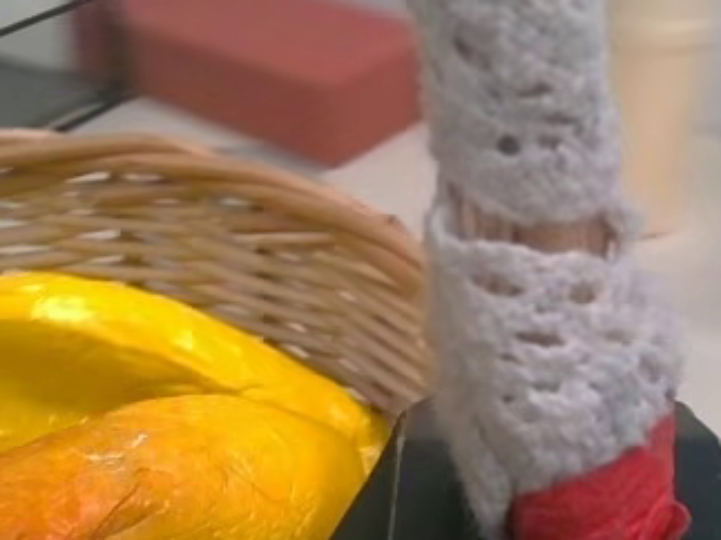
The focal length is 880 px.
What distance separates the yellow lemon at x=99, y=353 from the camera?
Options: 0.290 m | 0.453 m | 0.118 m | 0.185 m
0.185 m
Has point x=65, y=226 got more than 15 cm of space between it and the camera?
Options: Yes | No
Yes
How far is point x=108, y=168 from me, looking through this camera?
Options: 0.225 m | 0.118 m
0.225 m
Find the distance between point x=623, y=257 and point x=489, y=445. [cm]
1.6 cm.
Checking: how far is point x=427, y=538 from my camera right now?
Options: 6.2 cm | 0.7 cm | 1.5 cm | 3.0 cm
6.2 cm
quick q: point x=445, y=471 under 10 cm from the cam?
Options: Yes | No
Yes
